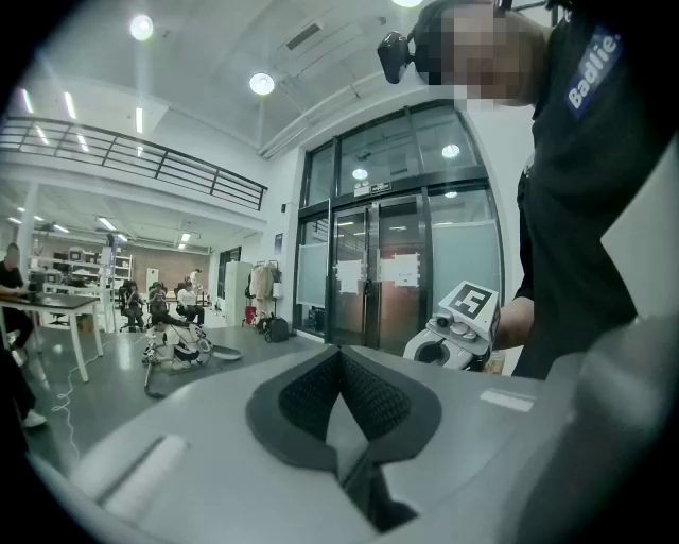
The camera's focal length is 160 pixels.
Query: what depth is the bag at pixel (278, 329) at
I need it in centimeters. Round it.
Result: 282 centimeters
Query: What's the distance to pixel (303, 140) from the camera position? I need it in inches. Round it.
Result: 138 inches
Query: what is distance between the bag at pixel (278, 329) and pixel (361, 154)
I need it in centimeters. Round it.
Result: 392 centimeters
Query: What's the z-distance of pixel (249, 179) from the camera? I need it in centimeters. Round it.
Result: 376 centimeters
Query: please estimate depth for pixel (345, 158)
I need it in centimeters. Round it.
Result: 320 centimeters
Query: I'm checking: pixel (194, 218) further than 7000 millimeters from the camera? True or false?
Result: false
